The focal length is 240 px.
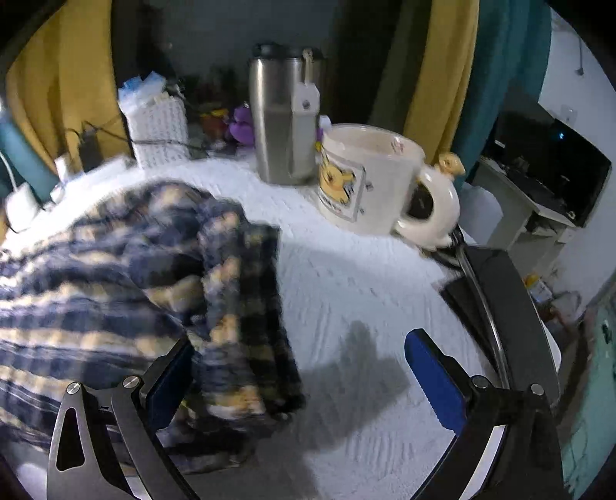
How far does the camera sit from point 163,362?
0.074 metres

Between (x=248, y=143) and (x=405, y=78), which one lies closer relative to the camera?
(x=248, y=143)

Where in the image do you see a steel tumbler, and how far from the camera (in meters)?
(282, 115), 0.204 meters

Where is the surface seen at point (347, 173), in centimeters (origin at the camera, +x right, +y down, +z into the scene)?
(3.5, -7.3, 18.1)

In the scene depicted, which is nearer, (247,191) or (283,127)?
(283,127)

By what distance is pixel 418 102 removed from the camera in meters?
0.386

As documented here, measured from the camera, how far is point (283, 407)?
0.305ft

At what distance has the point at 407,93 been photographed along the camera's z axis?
0.408 m

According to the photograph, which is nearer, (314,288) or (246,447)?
(246,447)

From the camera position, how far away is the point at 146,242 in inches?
4.14

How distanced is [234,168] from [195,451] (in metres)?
0.324

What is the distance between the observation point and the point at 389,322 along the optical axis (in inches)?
6.01

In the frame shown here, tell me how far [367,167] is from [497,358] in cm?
17.5

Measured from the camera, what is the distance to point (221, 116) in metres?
0.368

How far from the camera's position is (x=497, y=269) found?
163 mm

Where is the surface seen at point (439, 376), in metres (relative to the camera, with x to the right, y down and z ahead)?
(0.051, 0.043, 0.071)

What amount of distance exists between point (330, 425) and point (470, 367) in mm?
107

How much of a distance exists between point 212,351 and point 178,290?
0.033m
